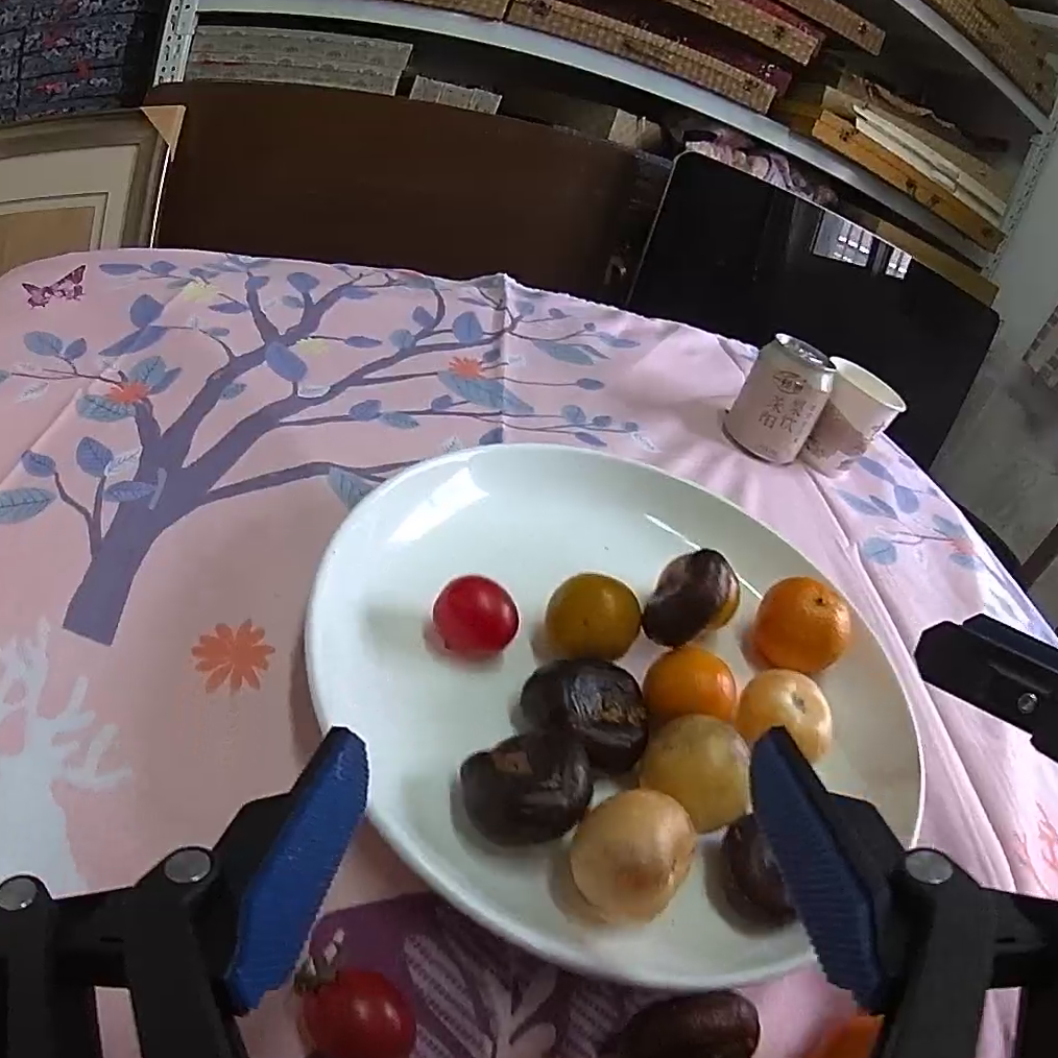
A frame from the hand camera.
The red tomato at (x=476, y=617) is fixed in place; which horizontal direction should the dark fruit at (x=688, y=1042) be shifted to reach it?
left
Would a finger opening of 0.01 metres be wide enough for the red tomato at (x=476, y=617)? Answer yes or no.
no
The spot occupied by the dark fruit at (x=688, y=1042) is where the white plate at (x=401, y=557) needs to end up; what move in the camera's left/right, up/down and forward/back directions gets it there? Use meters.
0.097 metres to the right / 0.132 metres down / 0.116 metres back
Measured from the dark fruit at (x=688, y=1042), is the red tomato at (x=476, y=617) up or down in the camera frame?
up
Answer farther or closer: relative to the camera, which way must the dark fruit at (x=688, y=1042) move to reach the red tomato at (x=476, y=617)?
farther
